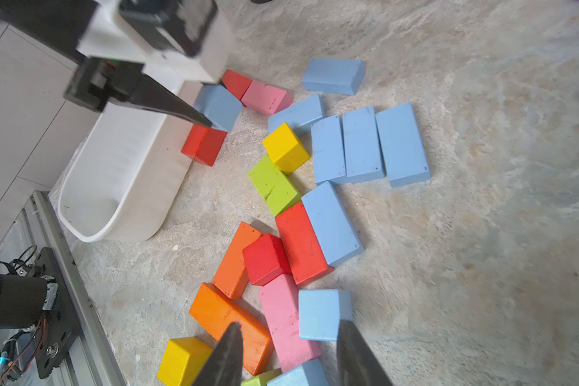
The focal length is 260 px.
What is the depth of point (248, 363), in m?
0.209
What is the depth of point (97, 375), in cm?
30.1
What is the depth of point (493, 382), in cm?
15.0
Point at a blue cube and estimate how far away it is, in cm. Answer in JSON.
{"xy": [325, 307], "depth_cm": 18.1}
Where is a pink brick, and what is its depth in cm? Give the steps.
Position in the image: (265, 99)
Edge pixels: (261, 112), (272, 86)
Apparent size = sqrt((272 - 261)^2 + (112 - 86)^2) = 28 px
True size ≈ 3.3 cm
Distance from the camera = focal length * true size / apparent size = 260 * 3.3 / 28 = 30.6 cm
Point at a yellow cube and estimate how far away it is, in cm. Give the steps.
Position in the image: (283, 146)
Edge pixels: (272, 132), (298, 167)
Apparent size = sqrt((298 - 272)^2 + (167 - 132)^2) = 44 px
True size ≈ 4.1 cm
Distance from the camera = focal length * true size / apparent size = 260 * 4.1 / 44 = 24.2 cm
